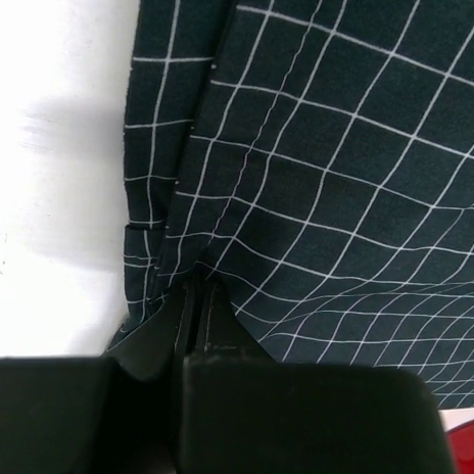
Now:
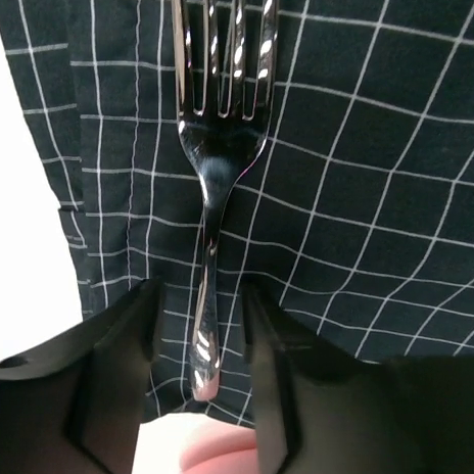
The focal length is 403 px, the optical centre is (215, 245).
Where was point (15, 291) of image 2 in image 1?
[21, 320]
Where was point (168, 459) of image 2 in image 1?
hidden
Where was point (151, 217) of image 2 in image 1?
[234, 238]
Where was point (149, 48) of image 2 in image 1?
[300, 79]
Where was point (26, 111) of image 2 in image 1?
[130, 125]
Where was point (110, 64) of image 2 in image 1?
[252, 89]
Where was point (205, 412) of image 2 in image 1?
hidden
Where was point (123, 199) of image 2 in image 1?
[210, 221]
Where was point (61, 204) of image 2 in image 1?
[131, 222]
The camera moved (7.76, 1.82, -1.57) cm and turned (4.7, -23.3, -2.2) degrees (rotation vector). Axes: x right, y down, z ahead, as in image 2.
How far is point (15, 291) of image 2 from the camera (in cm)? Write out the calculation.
Match in image 1: (21, 320)
Lens distortion: small
Corrected for the turn = (21, 320) rotated by (-4.7, 23.3, 2.2) degrees = (193, 342)
Parallax in x = 193 − 15 = 178 px
Pixels from centre = 193 − 215 = -22 px
Depth = (focal length × move right − pixels from centre × move ahead) / parallax = (403 × 7.76 − (-22) × (-1.57)) / 178 = (3127.28 − 34.54) / 178 = 3092.74 / 178 = 17.4 cm
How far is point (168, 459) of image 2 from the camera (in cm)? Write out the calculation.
Match in image 1: hidden, so can't triangulate
Depth ≈ 25.6 cm
